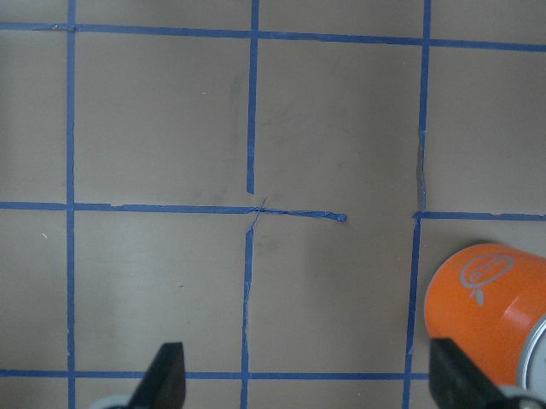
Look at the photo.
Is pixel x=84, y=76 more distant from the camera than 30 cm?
yep
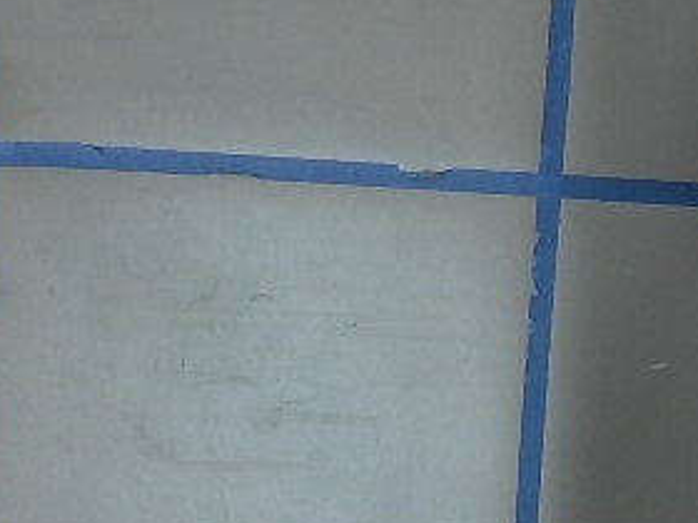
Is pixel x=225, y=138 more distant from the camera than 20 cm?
yep
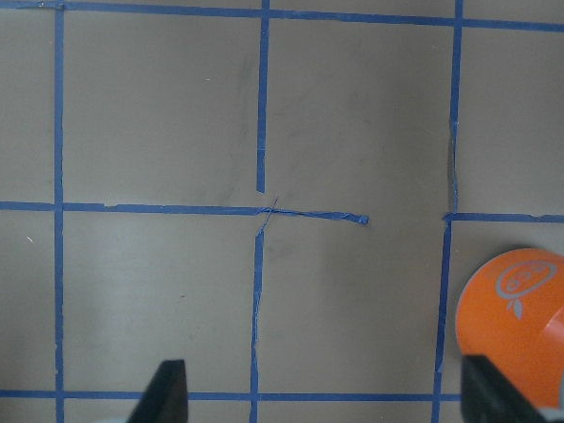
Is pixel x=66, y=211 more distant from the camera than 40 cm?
yep
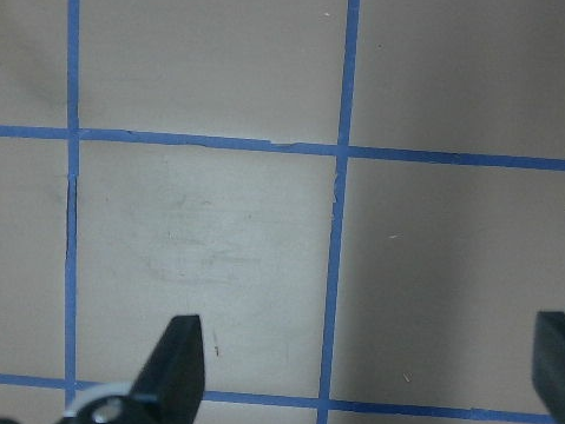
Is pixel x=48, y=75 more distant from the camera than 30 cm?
yep
